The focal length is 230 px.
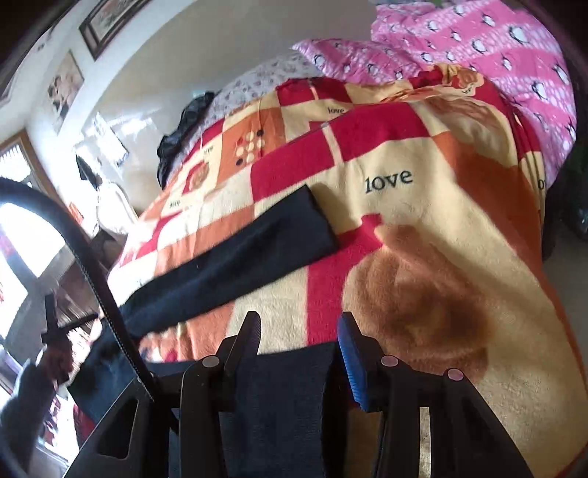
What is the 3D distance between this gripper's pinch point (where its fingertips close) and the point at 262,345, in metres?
0.05

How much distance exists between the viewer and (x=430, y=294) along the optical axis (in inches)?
4.83

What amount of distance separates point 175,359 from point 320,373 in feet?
0.58

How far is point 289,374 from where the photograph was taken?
0.405 ft

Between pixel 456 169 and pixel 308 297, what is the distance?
18.5cm

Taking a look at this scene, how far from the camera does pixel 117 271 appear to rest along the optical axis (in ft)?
1.66

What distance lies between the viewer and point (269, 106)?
27.09 inches

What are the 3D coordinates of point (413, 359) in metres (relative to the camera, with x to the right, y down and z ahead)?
(0.064, 0.053, 0.103)

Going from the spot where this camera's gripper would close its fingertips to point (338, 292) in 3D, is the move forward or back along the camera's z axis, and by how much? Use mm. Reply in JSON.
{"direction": "forward", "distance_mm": 37}

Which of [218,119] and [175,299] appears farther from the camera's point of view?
[218,119]

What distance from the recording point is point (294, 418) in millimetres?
100

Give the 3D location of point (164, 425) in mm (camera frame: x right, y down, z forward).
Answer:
(-44, 55, 51)

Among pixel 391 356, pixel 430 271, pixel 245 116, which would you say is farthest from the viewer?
pixel 245 116

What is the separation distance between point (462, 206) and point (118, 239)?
2.13 m

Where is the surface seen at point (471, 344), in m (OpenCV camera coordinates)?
(0.093, 0.044, 0.088)

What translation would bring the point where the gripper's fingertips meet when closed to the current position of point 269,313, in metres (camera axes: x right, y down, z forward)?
(-0.023, 0.008, 0.058)

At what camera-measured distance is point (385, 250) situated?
168mm

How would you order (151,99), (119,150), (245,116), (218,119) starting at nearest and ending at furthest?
(245,116), (218,119), (151,99), (119,150)

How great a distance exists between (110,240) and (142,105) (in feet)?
3.78

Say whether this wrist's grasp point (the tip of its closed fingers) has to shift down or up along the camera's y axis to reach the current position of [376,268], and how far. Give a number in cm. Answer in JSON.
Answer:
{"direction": "up", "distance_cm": 3.1}

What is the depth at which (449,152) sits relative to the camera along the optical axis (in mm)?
182

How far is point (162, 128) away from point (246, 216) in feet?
4.71

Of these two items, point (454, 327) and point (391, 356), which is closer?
point (391, 356)

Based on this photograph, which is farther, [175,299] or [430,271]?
[175,299]

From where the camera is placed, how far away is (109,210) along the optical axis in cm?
131.3

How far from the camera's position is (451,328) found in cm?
10.1

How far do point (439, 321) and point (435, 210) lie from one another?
4.10 inches
